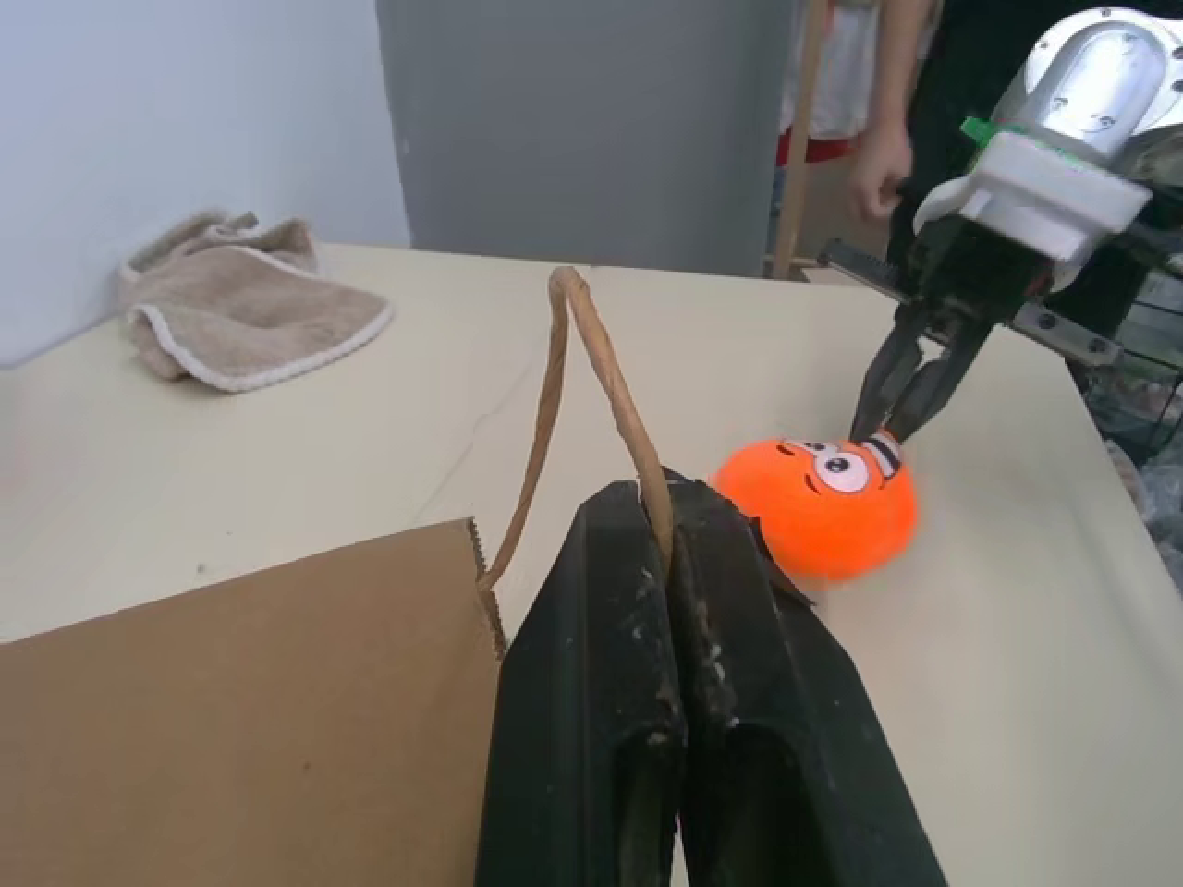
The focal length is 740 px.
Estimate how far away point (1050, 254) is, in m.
0.237
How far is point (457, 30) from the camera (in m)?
0.872
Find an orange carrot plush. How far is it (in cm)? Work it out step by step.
Pixel: (832, 503)
Edge pixels: (811, 444), (822, 577)
Size in pixels = √((822 - 811)² + (577 - 444)²) = 133 px
Actual size ≈ 5.5 cm
Depth = focal length × actual size / size in pixels = 740 × 5.5 / 133 = 30.6 cm
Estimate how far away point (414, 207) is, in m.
1.000
